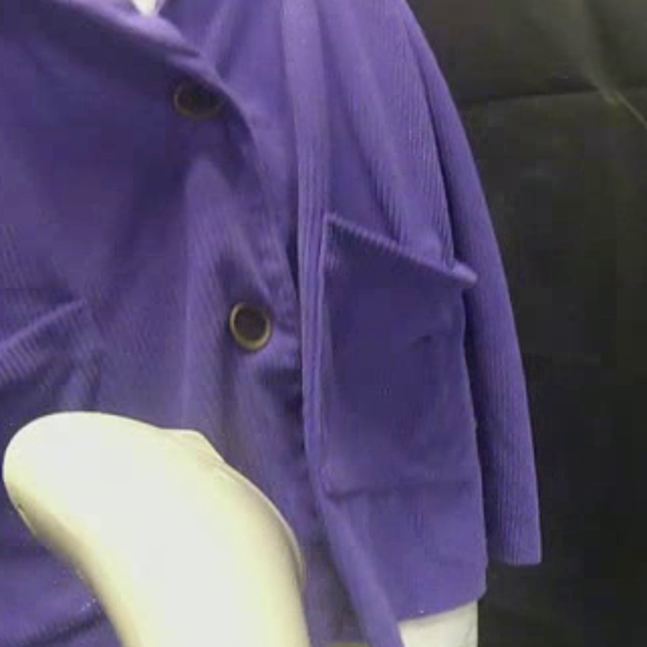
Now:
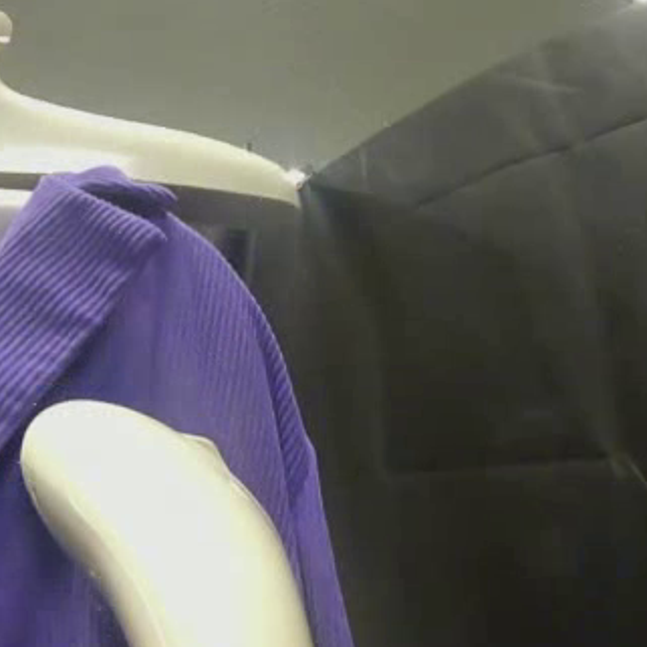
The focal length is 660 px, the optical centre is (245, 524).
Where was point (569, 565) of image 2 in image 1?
[578, 174]
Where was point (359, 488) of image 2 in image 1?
hidden
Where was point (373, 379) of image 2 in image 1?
hidden
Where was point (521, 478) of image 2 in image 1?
[532, 115]
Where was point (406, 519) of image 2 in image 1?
hidden
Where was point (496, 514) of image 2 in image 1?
[514, 143]
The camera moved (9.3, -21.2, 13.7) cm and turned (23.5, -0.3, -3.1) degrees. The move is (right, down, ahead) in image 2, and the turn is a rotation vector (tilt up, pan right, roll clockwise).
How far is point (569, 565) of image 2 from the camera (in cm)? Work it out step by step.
Match in image 1: (578, 174)
Lens distortion: too large to triangulate
Estimated depth ≈ 57.2 cm
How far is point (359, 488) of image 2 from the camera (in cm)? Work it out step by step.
Match in image 1: hidden, so can't triangulate
Estimated depth ≈ 86.2 cm
